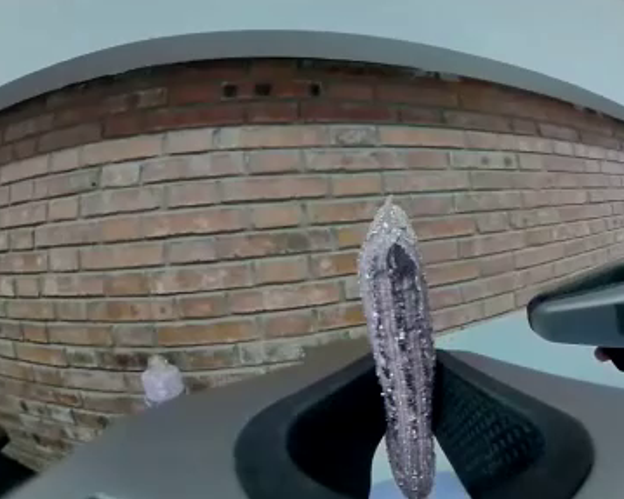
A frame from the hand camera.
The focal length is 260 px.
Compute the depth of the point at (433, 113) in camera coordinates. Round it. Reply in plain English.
The point at (433, 113) sits 23 in from the camera.
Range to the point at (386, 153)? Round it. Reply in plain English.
Looking through the camera, the point at (386, 153) is about 23 in away.
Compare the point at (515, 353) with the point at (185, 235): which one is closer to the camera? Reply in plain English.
In the depth comparison of the point at (515, 353) and the point at (185, 235), the closer one is the point at (515, 353).
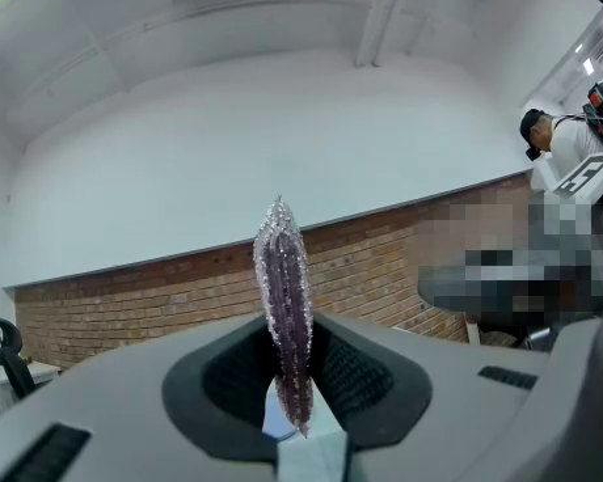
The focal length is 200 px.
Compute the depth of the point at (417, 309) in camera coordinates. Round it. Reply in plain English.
The point at (417, 309) sits 46 in from the camera.
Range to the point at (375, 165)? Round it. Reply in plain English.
Looking through the camera, the point at (375, 165) is about 47 in away.
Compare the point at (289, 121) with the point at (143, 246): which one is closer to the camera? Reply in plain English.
In the depth comparison of the point at (289, 121) and the point at (143, 246), the closer one is the point at (143, 246).
